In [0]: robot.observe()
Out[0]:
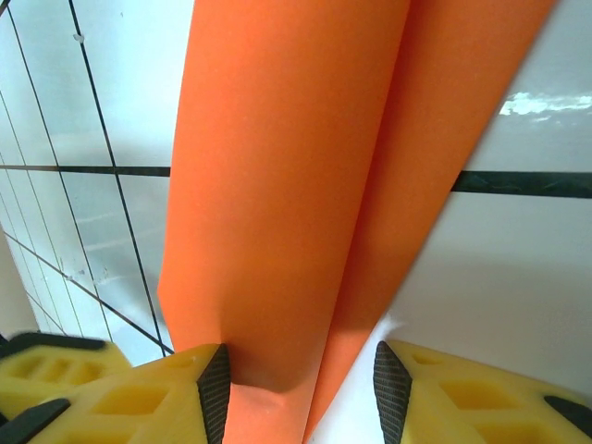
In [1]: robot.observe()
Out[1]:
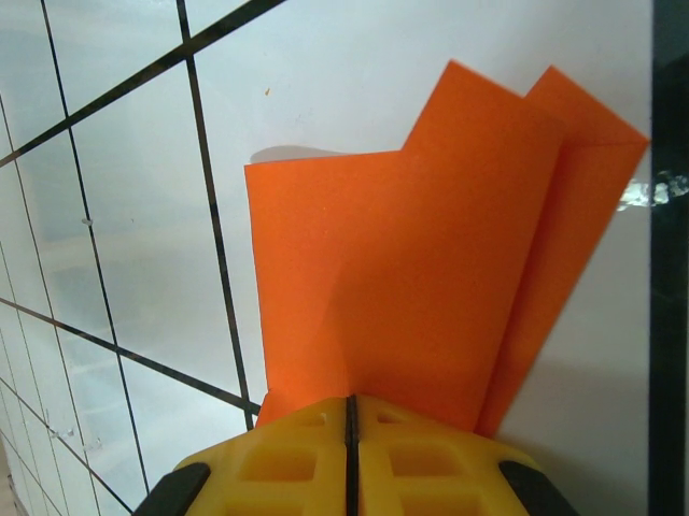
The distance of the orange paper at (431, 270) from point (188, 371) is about 10.8 cm.
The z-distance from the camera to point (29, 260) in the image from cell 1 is 26.7 cm.
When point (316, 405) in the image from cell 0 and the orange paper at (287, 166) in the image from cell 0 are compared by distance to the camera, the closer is the orange paper at (287, 166) in the image from cell 0.
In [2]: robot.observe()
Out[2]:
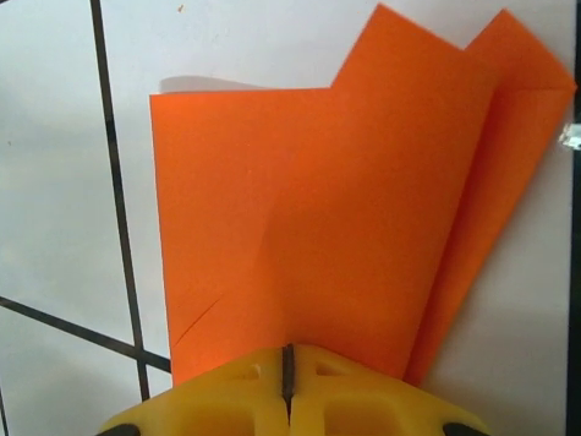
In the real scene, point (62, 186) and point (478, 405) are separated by 11.7 cm, point to point.
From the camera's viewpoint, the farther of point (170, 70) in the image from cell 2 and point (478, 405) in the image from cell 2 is point (170, 70) in the image from cell 2.
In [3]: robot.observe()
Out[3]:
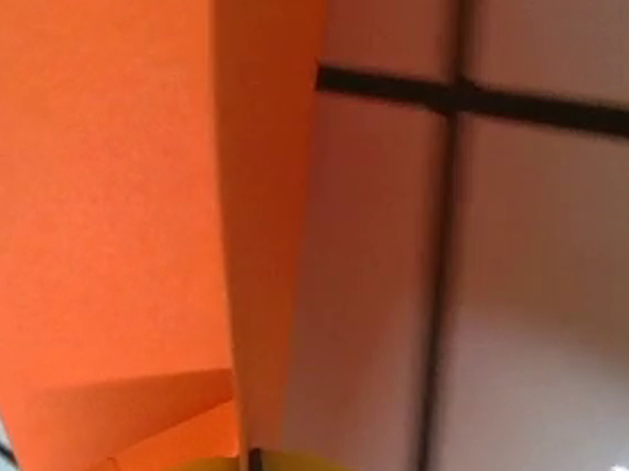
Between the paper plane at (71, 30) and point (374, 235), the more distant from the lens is point (374, 235).
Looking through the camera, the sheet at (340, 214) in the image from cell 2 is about 8.1 cm away.
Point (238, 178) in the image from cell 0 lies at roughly 7.8 cm from the camera.
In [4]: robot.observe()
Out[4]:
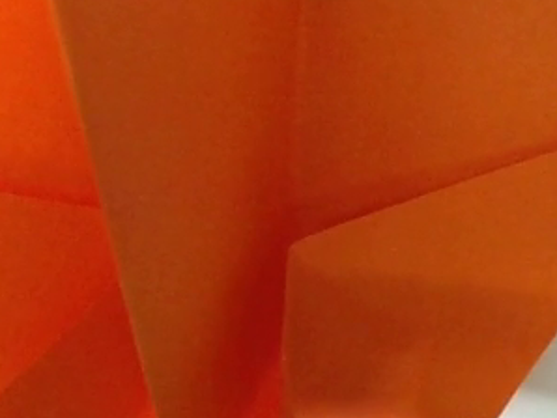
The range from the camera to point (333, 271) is 9.2 cm.
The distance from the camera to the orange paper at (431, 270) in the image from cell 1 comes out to 7.2 cm.
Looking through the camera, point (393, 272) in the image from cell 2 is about 7.9 cm away.
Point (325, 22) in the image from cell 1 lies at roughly 7.9 cm from the camera.
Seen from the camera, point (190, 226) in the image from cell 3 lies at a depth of 9.7 cm.
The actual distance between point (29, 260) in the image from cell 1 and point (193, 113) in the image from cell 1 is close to 22.4 cm.
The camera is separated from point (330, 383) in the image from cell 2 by 7.6 cm.
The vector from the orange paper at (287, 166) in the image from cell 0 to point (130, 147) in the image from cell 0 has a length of 11.3 cm.
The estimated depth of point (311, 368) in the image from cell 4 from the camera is 9.5 cm.
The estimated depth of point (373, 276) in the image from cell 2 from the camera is 8.1 cm.
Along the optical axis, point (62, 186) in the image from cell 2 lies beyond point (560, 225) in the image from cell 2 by 7.0 cm.
